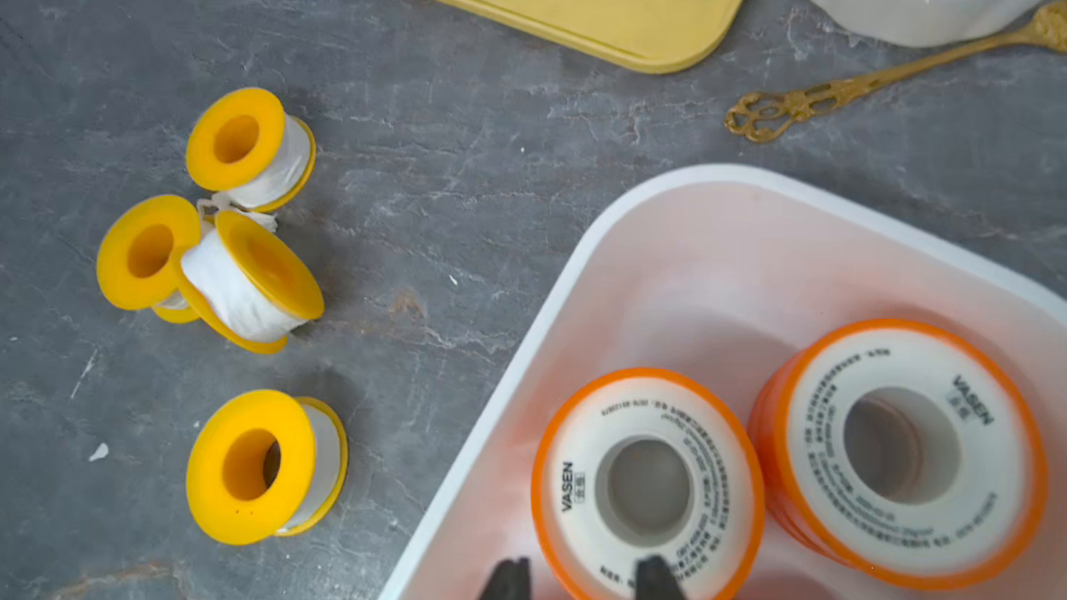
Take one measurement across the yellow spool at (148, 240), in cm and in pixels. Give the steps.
True span ≈ 5.6 cm
Edge pixels: (146, 306), (150, 198)
Span in the image = sqrt((150 - 146)^2 + (306 - 198)^2) = 108 px
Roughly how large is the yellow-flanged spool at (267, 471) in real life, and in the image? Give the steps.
True span ≈ 5.8 cm
Edge pixels: (252, 392), (279, 535)
Span in the image = sqrt((279 - 252)^2 + (535 - 392)^2) = 146 px
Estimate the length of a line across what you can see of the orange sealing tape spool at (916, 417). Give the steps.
True span ≈ 6.9 cm
Edge pixels: (854, 567), (951, 333)
Span in the image = sqrt((951 - 854)^2 + (567 - 333)^2) = 253 px
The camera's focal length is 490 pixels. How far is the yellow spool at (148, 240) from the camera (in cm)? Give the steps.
Distance = focal length * true span / span in the image = 490 * 5.6 / 108 = 25.4 cm
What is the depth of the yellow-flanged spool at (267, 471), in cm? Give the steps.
Distance = focal length * true span / span in the image = 490 * 5.8 / 146 = 19.5 cm
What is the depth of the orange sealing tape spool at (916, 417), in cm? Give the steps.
Distance = focal length * true span / span in the image = 490 * 6.9 / 253 = 13.4 cm
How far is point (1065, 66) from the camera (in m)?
0.214
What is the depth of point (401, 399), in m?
0.229
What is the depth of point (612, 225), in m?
0.161
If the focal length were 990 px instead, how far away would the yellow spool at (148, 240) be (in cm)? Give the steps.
Distance = focal length * true span / span in the image = 990 * 5.6 / 108 = 51.3 cm
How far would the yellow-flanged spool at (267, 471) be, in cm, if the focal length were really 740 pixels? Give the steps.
Distance = focal length * true span / span in the image = 740 * 5.8 / 146 = 29.4 cm
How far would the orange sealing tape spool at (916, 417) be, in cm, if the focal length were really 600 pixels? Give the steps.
Distance = focal length * true span / span in the image = 600 * 6.9 / 253 = 16.4 cm
